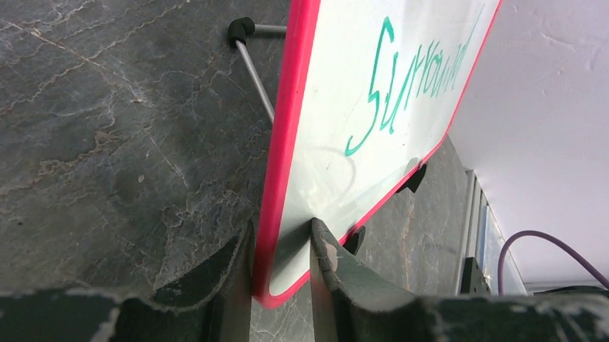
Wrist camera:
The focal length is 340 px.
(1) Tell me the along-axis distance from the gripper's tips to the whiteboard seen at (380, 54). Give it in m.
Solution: About 0.052 m, forward only.
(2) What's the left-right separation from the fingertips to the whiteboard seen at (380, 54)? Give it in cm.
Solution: Roughly 4.2 cm right for the whiteboard seen at (380, 54).
